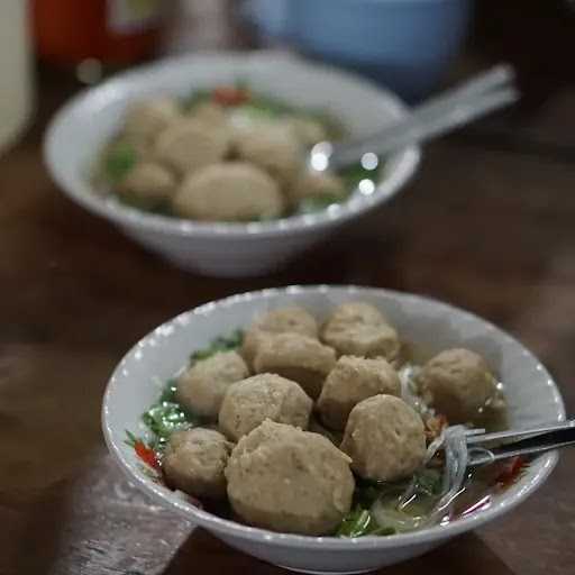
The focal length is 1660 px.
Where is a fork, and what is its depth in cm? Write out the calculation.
Position in the image: (426, 120)
Endpoints: (311, 167), (513, 82)
Apparent span = √((513 - 311)² + (167 - 82)²) = 219 px
Actual span ≈ 11.1 cm
Depth = focal length × actual span / apparent span = 1660 × 11.1 / 219 = 84.1 cm
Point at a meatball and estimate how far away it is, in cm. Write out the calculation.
Position in the image: (290, 481)
Endpoints: (229, 459), (350, 502)
Apparent span = √((350 - 229)² + (502 - 459)²) = 128 px
Actual span ≈ 4.4 cm
Depth = focal length × actual span / apparent span = 1660 × 4.4 / 128 = 57.1 cm
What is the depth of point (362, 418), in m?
0.58
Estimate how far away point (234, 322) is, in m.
0.68
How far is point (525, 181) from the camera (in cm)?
86.6
